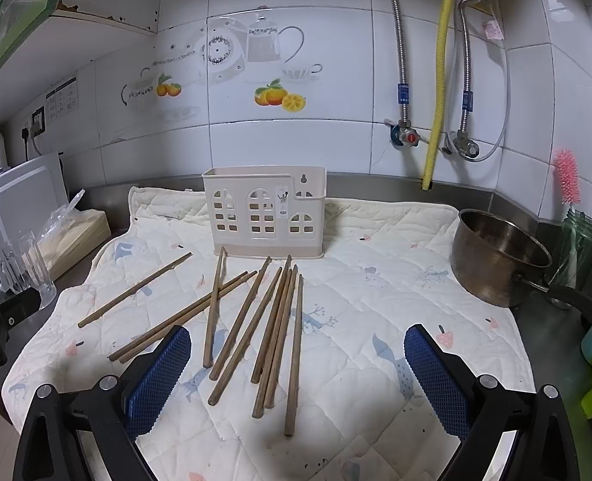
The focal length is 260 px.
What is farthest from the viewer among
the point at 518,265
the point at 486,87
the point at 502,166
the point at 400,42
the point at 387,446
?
the point at 502,166

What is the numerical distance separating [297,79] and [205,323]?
0.451 meters

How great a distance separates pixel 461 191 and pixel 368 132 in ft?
0.787

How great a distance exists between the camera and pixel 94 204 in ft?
1.844

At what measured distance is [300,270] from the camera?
0.408 metres

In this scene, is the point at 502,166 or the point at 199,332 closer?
the point at 199,332

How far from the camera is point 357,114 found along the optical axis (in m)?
0.464

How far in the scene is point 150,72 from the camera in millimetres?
434

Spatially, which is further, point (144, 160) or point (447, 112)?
point (144, 160)

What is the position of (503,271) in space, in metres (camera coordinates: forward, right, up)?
(0.281, 0.289, -0.040)

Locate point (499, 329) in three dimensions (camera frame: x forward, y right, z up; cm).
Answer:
(26.6, 27.9, -11.7)

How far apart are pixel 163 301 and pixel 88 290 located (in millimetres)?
160

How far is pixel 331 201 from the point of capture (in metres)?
0.515

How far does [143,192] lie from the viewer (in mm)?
515

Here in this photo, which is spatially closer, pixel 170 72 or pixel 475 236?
pixel 475 236

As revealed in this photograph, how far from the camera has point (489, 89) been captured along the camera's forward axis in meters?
0.388

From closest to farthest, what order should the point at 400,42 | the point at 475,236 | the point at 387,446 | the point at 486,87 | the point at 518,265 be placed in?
the point at 387,446, the point at 518,265, the point at 475,236, the point at 400,42, the point at 486,87

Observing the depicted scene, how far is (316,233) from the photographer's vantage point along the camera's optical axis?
0.421m

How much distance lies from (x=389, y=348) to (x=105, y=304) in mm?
402

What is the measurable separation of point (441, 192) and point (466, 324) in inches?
12.15

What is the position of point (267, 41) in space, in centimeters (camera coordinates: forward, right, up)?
(40.5, -5.4, 39.0)

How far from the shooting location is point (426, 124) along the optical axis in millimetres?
455

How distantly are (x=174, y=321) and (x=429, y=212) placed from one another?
1.656 feet
